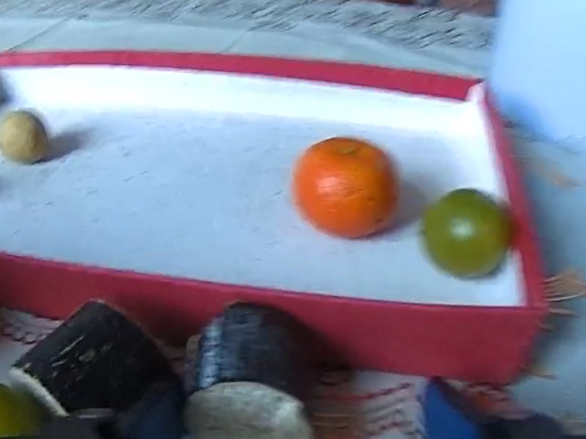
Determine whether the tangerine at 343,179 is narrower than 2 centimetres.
no

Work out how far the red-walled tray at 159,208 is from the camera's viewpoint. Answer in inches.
10.0 inches

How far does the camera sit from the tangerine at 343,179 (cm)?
22.2 centimetres

